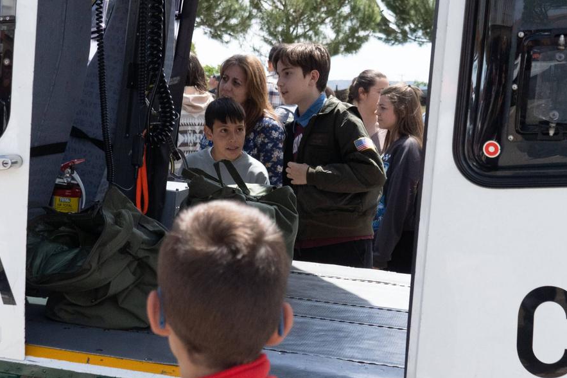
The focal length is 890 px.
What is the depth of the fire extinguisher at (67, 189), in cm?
365.0
